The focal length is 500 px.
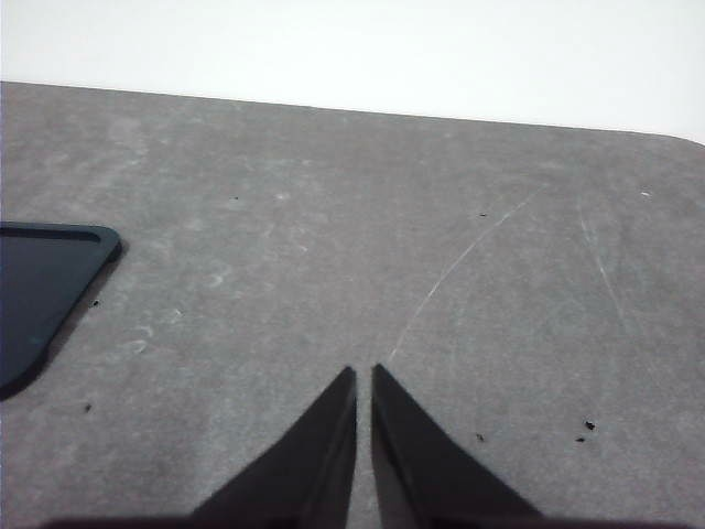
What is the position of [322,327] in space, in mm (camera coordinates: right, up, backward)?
(-25, -41, -314)

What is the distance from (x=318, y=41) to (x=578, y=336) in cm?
50.1

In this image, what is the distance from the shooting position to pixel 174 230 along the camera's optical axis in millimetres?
391

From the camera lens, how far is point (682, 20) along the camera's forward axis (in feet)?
2.092

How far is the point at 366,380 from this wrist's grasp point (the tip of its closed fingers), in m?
0.161

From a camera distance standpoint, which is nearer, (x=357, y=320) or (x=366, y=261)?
(x=357, y=320)

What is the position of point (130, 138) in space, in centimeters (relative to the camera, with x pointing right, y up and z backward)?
(-24.8, 13.4, -53.8)

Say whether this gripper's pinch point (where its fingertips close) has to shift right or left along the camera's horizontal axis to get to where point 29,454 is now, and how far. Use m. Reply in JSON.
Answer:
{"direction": "left", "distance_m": 0.150}

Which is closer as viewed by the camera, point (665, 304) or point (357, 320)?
point (357, 320)

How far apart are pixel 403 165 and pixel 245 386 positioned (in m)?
0.346

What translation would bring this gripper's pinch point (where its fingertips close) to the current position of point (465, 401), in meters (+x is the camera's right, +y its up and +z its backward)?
(0.056, -0.047, -0.151)

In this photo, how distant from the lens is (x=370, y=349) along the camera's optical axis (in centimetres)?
30.1

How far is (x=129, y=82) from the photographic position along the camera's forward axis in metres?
0.668

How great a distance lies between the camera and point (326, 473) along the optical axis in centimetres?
7.9

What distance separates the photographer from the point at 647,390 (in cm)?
29.6

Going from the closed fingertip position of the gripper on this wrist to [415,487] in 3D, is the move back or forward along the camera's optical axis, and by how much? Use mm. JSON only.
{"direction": "back", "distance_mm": 51}

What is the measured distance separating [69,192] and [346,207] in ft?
0.777

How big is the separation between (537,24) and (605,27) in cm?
8.9

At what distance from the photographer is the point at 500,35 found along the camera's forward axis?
646mm

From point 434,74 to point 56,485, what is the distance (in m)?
0.620

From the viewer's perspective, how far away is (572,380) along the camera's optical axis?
29.6 cm

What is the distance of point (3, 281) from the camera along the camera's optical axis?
31.5 cm

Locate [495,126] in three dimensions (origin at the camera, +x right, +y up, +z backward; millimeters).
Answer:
(188, 193, -701)

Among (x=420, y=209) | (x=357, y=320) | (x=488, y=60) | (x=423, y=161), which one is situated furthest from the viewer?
(x=488, y=60)

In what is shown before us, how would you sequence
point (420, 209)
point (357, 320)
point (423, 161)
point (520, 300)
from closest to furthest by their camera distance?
point (357, 320) → point (520, 300) → point (420, 209) → point (423, 161)
